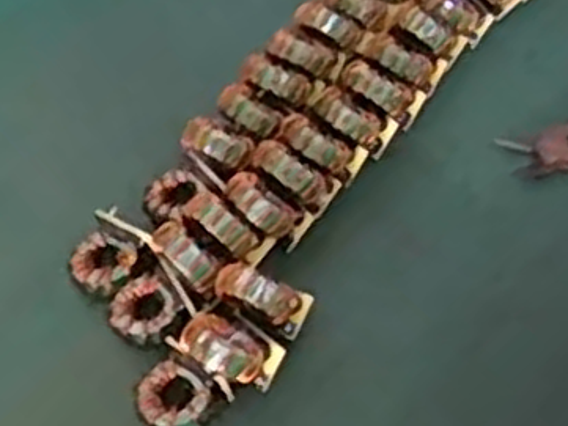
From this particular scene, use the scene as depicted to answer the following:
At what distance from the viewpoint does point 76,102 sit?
0.595m

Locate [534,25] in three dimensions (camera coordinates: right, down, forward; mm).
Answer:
(145, -108, 620)

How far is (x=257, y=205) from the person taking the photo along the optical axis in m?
0.513

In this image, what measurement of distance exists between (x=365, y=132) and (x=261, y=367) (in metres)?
0.138

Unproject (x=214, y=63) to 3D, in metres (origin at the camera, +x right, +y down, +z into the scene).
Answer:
(-0.036, -0.081, 0.600)

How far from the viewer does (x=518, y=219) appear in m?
0.535

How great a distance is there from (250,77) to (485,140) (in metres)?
0.127

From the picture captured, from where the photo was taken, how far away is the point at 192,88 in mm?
593

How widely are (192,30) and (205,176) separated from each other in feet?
0.350

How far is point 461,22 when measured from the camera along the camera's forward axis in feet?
1.943

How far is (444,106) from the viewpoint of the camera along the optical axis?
589mm

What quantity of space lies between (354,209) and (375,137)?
1.54 inches

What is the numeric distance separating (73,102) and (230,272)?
155 millimetres

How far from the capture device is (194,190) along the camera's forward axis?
1.829 feet

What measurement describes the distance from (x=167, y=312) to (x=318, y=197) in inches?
3.73

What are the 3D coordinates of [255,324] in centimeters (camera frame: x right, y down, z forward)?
(-1.2, 5.0, 49.0)

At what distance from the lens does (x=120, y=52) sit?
2.000ft

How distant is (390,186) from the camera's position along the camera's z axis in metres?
0.562
